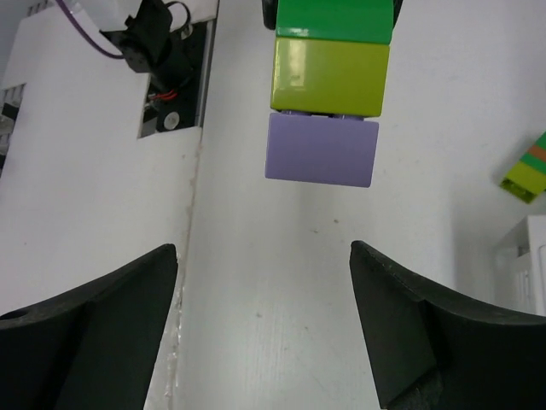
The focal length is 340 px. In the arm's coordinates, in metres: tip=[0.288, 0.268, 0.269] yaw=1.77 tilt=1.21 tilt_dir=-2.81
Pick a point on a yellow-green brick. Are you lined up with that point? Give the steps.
Yellow-green brick: pixel (321, 76)
Going straight down, the gripper lands at: (348, 289)
Offset right in the picture ≈ 0.043 m (measured in the arm's xy plane; from this camera angle, the point appears left of the landing spot)
Offset up in the picture ≈ 0.034 m
Picture right, in the arm's axes = (cos(yaw), sin(yaw)) = (cos(1.77), sin(1.77)) = (-0.198, 0.980)
Picture up, in the arm's axes = (-sin(yaw), cos(yaw)) = (-0.980, -0.198)
Move = offset right × picture right + offset up × picture up = 0.043 × (-0.198, 0.980) + 0.034 × (-0.980, -0.198) = (-0.042, 0.035) m
New position = tip + move = (0.288, 0.268) + (-0.042, 0.035) = (0.246, 0.303) m
Length of the move = √((-0.042)² + 0.035²) = 0.055 m
Lined up (within 0.02 m)? 0.055 ≥ 0.02, so no
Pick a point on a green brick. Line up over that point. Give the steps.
Green brick: pixel (344, 20)
Going straight down, the gripper lands at: (348, 289)
Offset right in the picture ≈ 0.050 m
Offset up in the picture ≈ 0.048 m
Picture right, in the arm's axes = (cos(yaw), sin(yaw)) = (cos(1.77), sin(1.77)) = (-0.198, 0.980)
Picture up, in the arm's axes = (-sin(yaw), cos(yaw)) = (-0.980, -0.198)
Move = offset right × picture right + offset up × picture up = 0.050 × (-0.198, 0.980) + 0.048 × (-0.980, -0.198) = (-0.057, 0.039) m
New position = tip + move = (0.288, 0.268) + (-0.057, 0.039) = (0.231, 0.307) m
Length of the move = √((-0.057)² + 0.039²) = 0.069 m
Lined up already (within 0.02 m)? 0.069 ≥ 0.02, so no
